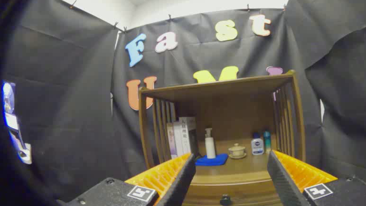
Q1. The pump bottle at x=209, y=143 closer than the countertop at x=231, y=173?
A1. No

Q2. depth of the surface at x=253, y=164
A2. The estimated depth of the surface at x=253, y=164 from the camera is 56.1 centimeters.

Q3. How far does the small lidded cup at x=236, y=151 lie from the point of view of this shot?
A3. The camera is separated from the small lidded cup at x=236, y=151 by 66.8 centimeters.

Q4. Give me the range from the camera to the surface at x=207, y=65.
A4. In this image, the depth of the surface at x=207, y=65 is roughly 120.4 centimeters.

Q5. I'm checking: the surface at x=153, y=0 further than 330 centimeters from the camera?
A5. No

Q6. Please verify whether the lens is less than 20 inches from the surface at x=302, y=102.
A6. No

